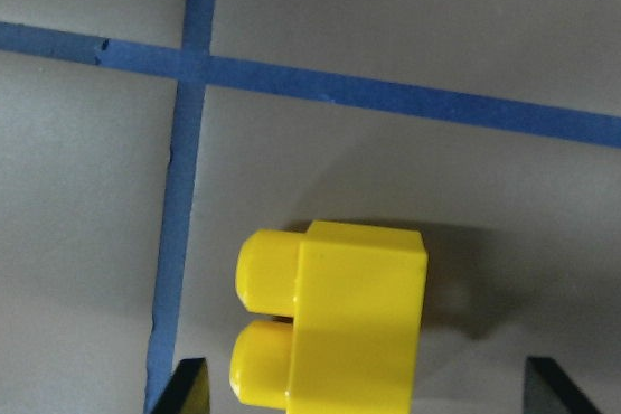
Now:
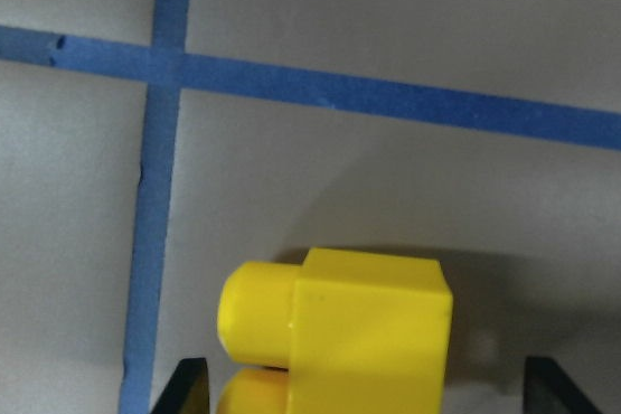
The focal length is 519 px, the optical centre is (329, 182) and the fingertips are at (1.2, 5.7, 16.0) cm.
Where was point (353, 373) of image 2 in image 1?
[346, 319]
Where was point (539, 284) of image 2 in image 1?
[505, 250]
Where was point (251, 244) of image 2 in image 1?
[263, 216]
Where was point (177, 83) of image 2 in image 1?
[202, 80]
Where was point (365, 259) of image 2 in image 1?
[358, 228]
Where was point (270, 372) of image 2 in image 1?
[278, 322]
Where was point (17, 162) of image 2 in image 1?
[65, 146]
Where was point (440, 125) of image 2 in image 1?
[422, 118]
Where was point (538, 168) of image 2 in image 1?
[504, 155]
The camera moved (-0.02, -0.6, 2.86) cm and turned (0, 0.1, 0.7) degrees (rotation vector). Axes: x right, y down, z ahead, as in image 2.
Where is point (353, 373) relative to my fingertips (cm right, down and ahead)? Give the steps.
In image 1: (346, 319)
Lens distortion: small
Corrected for the turn = (346, 319) rotated by (0, -0.1, -0.7) degrees = (347, 319)
Disparity in y = 319 - 373 = -54 px
Pixels from centre = 319 - 182 = 137 px
Depth = (focal length × move down - pixels from centre × move ahead) / disparity = (519 × (-0.6) - 137 × 2.86) / (-54) = (-311.4 - 391.82) / (-54) = -703.22 / (-54) = 13.0 cm
Right of the camera = (x - centre x) × depth / focal length = (353 - 329) × 13.0 / 519 = 0.6 cm
Down from the camera = (y - centre y) × depth / focal length = (373 - 182) × 13.0 / 519 = 4.8 cm
Offset = (right, down, depth) - fingertips = (0.6, 4.8, 13.0) - (1.2, 5.7, 16.0) = (-0.6, -0.9, -3.0) cm
Is that point where the fingertips would close? maybe
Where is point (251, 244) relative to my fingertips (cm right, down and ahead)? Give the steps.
In image 1: (263, 216)
Lens distortion: small
Corrected for the turn = (263, 216) rotated by (0, -0.1, -0.7) degrees = (262, 217)
Disparity in y = 217 - 244 = -27 px
Pixels from centre = 217 - 182 = 35 px
Depth = (focal length × move down - pixels from centre × move ahead) / disparity = (519 × (-0.6) - 35 × 2.86) / (-27) = (-311.4 - 100.1) / (-27) = -411.5 / (-27) = 15.2 cm
Right of the camera = (x - centre x) × depth / focal length = (251 - 329) × 15.2 / 519 = -2.3 cm
Down from the camera = (y - centre y) × depth / focal length = (244 - 182) × 15.2 / 519 = 1.8 cm
Offset = (right, down, depth) - fingertips = (-2.3, 1.8, 15.2) - (1.2, 5.7, 16.0) = (-3.5, -3.9, -0.8) cm
Is that point where the fingertips would close? no
